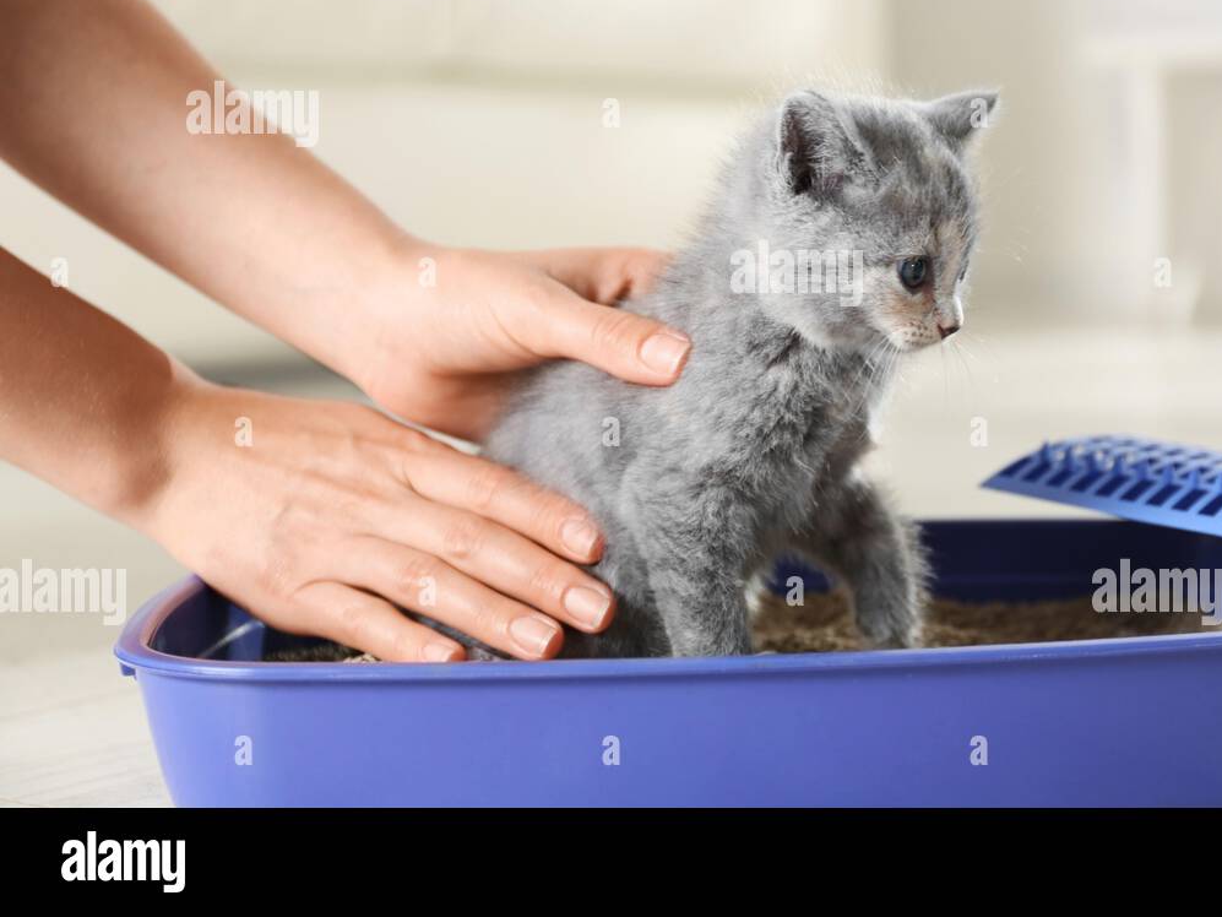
the blue litter box seen at column 805, row 700 to the gray kitten seen at column 769, row 379 dist: 5.4 inches
lens-to-point at column 698, row 430 distance: 35.5 inches
the blue litter box depth value: 32.0 inches
the point at column 660, row 370 to the point at column 769, row 185 dist: 3.0 inches
the gray kitten seen at column 769, row 379 camera distance: 35.6 inches
depth of the point at column 769, row 185: 35.7 inches
the point at column 221, row 476 distance from lens: 37.6 inches
lens-to-point at column 660, row 370 distance: 35.6 inches
